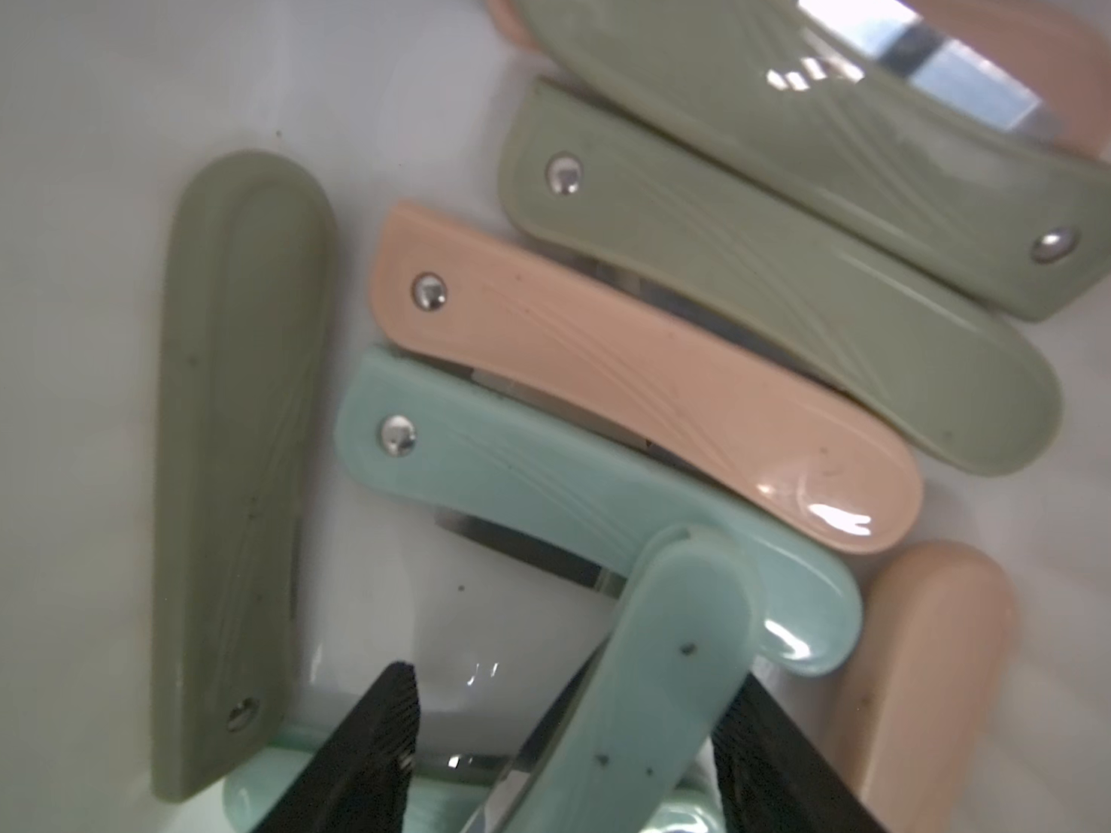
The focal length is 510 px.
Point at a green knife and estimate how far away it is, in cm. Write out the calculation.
Position in the image: (240, 449)
Endpoints: (208, 786), (261, 152)
Apparent size = √((261 − 208)² + (786 − 152)²) = 636 px
Physical size ≈ 9.8 cm
Distance = focal length × physical size / apparent size = 510 × 9.8 / 636 = 7.9 cm
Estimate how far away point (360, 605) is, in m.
0.096
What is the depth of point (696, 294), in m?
0.076
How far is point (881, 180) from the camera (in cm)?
7.0
